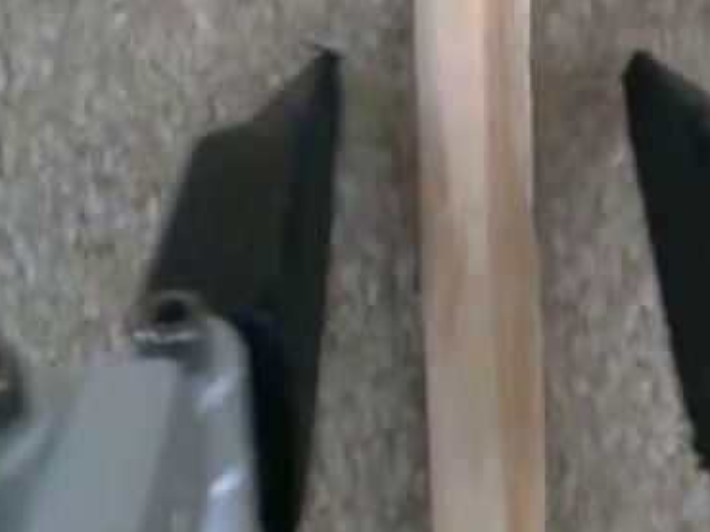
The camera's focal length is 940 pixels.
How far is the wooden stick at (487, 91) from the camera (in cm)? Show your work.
True size ~ 1.5 cm
Edges: (414, 94), (529, 90)
Size in the image = sqrt((529 - 414)**2 + (94 - 90)**2) = 115 px
Distance from the camera = focal length * true size / size in the image = 940 * 1.5 / 115 = 12.3 cm
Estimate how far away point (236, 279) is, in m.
0.085
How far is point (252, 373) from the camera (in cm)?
8.3
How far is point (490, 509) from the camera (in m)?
0.116
